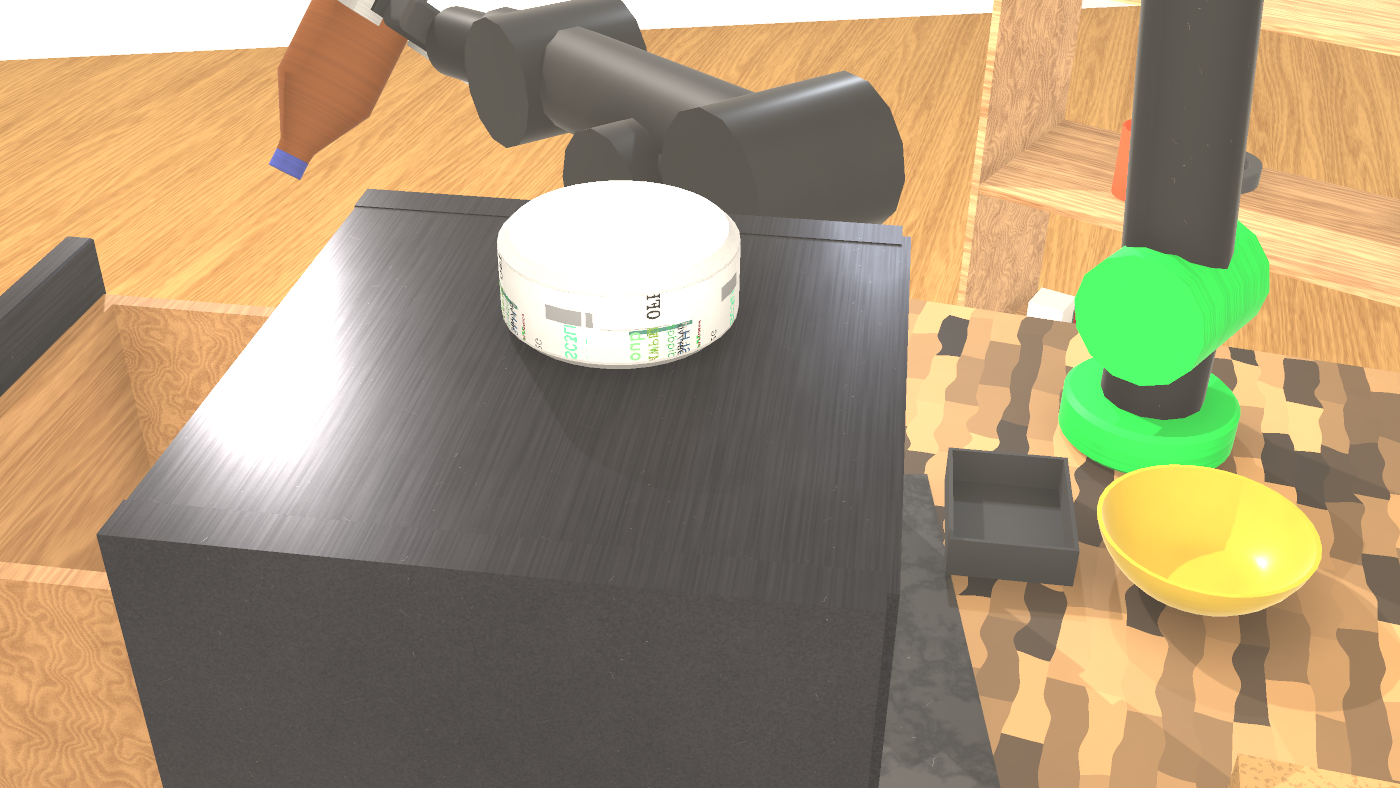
Q1. Is the spot at 326,69 less than 80 cm out from the lens?
[A] No [B] Yes
A1. A

Q2. Is the bowl near 1207,539 at a shallower depth than the bottle near 330,80?
[A] No [B] Yes
A2. B

Q3. Camera-to-can near 619,273 range?
[A] 48.1 cm [B] 25.2 cm
A3. A

Q4. depth from camera for the spot at 158,584
[A] 76.9 cm [B] 42.4 cm
A4. B

Q5. Which is nearer to us in this shot, the tray near 1009,517 or the spot at 16,653?
[A] the spot at 16,653 [B] the tray near 1009,517
A5. A

Q6. Camera-to-spot at 1182,377 range?
[A] 100.1 cm [B] 237.8 cm [C] 154.3 cm [D] 366.5 cm
A6. A

Q7. If I'm looking through this camera, how far away is the spot at 59,478?
[A] 268.2 cm [B] 126.1 cm [C] 59.2 cm
A7. C

